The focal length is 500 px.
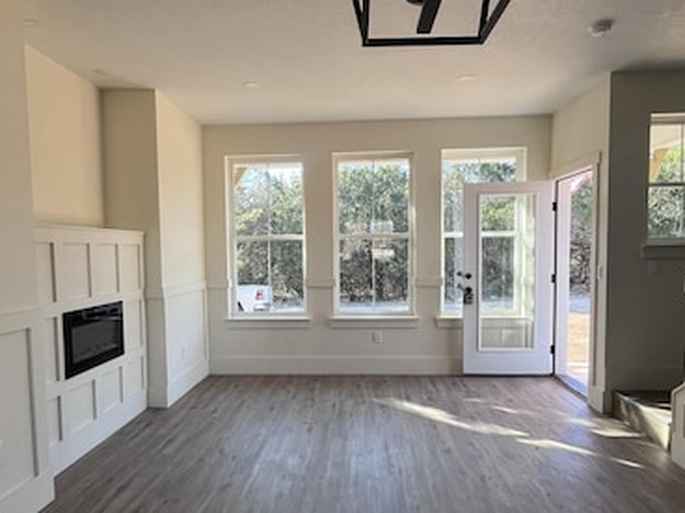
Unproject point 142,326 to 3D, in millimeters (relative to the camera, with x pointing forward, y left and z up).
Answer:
(4137, 1700, -598)

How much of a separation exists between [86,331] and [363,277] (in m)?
2.92

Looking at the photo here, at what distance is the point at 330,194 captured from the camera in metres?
5.35

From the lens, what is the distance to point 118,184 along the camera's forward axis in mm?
4135

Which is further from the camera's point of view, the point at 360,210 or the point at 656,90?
the point at 360,210

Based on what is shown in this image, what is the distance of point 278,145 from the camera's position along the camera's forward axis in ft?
17.5

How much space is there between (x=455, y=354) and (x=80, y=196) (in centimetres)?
385

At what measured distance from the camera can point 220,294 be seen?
211 inches

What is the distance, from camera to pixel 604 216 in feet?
13.3

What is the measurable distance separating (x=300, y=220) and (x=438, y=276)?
161 centimetres

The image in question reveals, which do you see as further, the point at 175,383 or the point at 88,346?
the point at 175,383

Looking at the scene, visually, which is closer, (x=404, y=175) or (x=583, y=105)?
(x=583, y=105)

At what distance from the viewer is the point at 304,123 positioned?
5.32 m

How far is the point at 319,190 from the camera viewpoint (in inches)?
211

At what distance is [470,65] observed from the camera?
12.2 feet

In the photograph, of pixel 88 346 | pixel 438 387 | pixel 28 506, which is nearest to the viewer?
pixel 28 506

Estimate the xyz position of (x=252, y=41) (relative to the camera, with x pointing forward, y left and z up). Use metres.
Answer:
(3.24, 0.58, 1.37)

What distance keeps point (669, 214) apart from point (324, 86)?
302 centimetres

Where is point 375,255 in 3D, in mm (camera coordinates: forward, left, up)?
(5441, -352, -1)

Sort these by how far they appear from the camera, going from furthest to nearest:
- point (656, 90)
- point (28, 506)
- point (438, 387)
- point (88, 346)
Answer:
1. point (438, 387)
2. point (656, 90)
3. point (88, 346)
4. point (28, 506)

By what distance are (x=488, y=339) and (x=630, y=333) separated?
56.6 inches

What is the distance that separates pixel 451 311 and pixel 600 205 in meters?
1.84

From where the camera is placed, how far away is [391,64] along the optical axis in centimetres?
364
